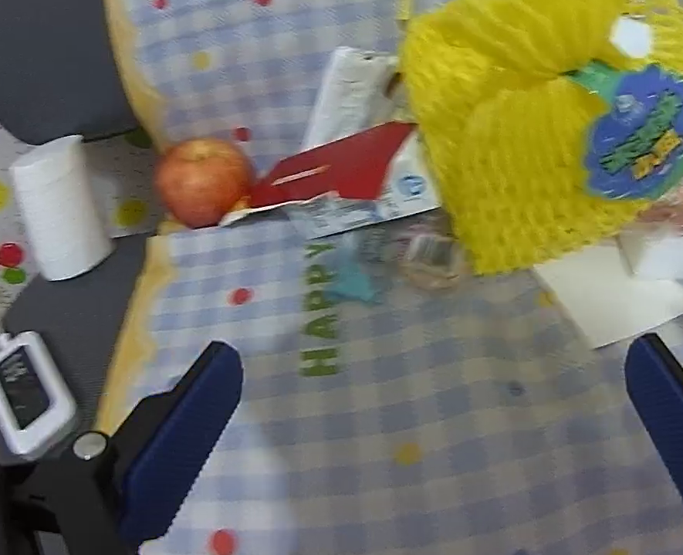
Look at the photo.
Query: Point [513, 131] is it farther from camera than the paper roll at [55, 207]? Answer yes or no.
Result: no
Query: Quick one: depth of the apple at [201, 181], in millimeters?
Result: 359 mm
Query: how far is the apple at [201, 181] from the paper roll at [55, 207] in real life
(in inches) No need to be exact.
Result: 5 in
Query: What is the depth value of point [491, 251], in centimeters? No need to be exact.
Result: 23 cm
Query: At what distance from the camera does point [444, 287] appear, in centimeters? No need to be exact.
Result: 28 cm
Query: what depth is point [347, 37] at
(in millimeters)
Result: 325 mm
